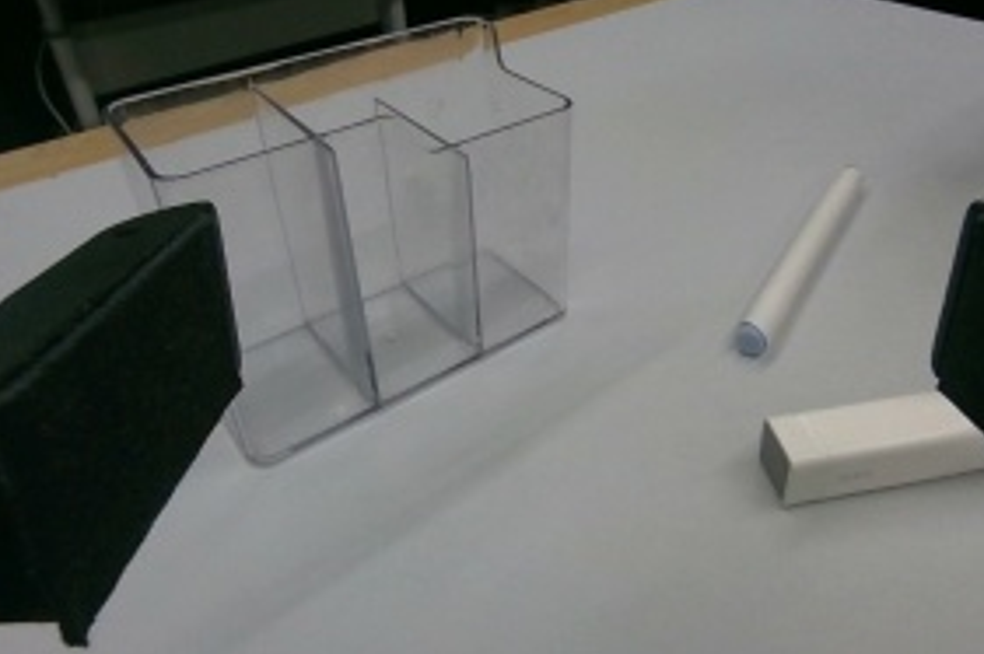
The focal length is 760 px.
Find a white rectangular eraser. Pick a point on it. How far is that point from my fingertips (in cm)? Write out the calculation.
Where the fingertips would meet: pixel (565, 233), depth ≈ 10.8 cm
White rectangular eraser: pixel (873, 445), depth ≈ 21.4 cm
Ahead = object depth − fingertip depth = 21.4 − 10.8 = 10.6 cm
Right of the fingertips ≈ 9.2 cm
Down from the fingertips ≈ 5.5 cm
Total distance = √(ahead² + right² + down²) = √(10.6² + 9.2² + 5.5²) = 15.1 cm
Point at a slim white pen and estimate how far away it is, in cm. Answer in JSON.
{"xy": [775, 302], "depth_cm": 28.2}
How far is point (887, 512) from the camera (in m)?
0.219
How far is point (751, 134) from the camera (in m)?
0.423
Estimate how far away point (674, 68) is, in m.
0.511
